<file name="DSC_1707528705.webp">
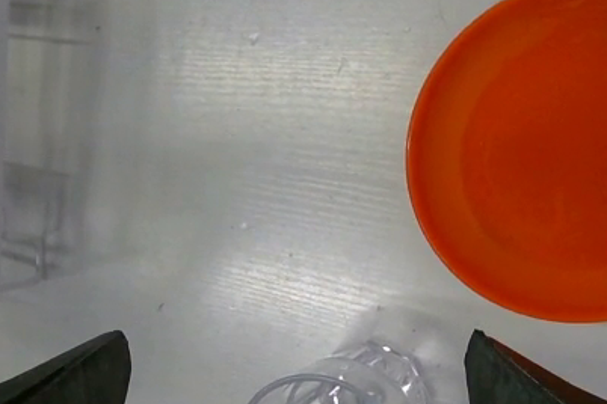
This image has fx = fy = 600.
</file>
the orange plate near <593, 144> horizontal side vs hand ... Right
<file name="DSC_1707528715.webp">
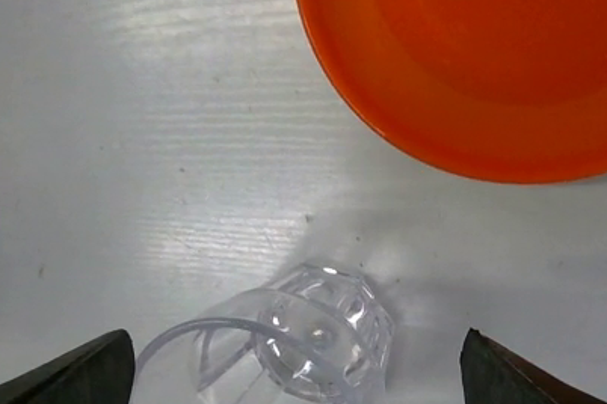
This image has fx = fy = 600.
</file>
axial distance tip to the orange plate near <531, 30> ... 4.2in
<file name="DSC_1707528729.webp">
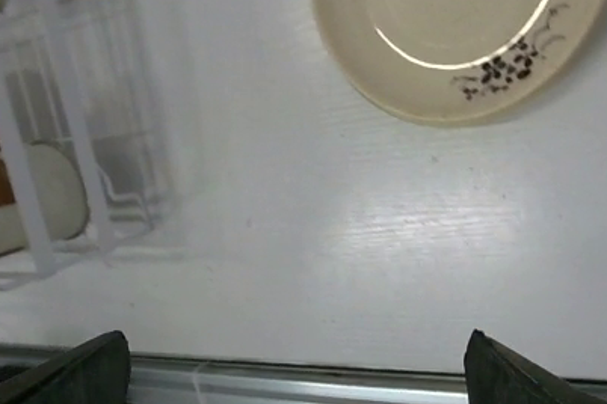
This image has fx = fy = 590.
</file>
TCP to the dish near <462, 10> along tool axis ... 8.7in
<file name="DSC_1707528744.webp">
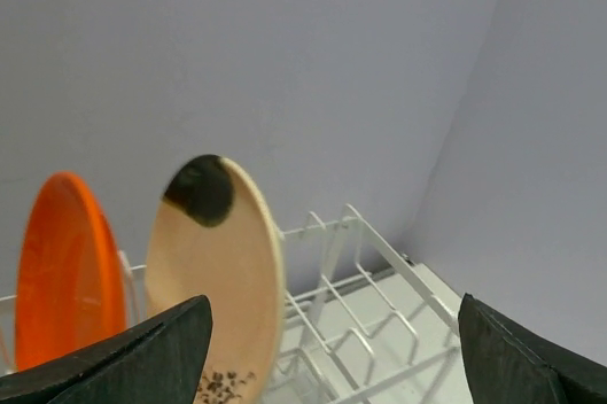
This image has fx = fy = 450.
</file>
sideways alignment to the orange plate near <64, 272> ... Left by 6.0in
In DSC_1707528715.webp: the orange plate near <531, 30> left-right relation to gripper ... Right
